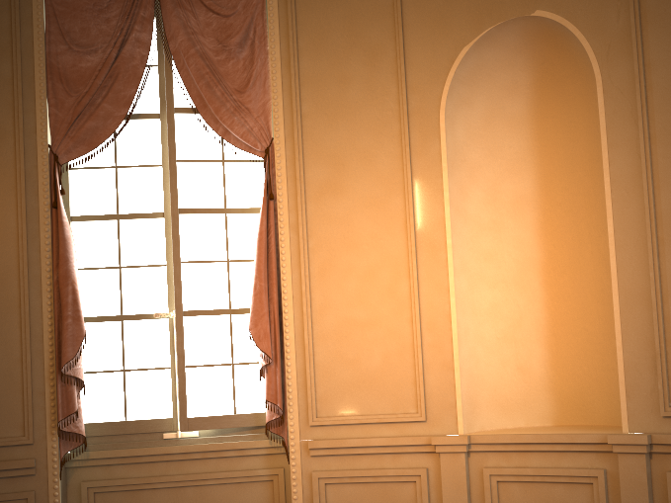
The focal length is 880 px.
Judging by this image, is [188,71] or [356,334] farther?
[188,71]

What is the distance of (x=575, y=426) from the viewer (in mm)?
4832

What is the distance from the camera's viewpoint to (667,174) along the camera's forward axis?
4151mm

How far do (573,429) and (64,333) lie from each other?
2876mm

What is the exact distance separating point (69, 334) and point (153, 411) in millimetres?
722

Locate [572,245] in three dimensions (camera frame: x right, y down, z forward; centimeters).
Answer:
(136, -4, 496)

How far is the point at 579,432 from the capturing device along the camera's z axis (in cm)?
445

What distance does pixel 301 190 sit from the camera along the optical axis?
206 inches

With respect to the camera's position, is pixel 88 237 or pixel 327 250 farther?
pixel 88 237

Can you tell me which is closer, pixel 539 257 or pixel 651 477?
pixel 651 477

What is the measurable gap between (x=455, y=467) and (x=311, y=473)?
0.87 metres

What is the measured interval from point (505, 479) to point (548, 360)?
784mm

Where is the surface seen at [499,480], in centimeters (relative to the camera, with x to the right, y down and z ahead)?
(88, 124, 461)

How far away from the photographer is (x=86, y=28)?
544 cm

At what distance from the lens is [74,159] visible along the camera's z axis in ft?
17.5

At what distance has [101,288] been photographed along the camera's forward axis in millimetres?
5470

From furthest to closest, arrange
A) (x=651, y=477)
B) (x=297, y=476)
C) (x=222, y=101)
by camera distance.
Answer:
(x=222, y=101) > (x=297, y=476) > (x=651, y=477)

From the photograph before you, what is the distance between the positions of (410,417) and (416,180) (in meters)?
1.35

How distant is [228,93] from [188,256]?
1.01 meters

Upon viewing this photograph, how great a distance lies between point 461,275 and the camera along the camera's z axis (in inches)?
195

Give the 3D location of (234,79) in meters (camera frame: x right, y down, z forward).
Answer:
(-0.60, -1.03, 5.43)

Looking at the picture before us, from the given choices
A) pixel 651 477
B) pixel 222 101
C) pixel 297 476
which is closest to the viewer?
pixel 651 477

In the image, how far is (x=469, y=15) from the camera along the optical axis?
497cm
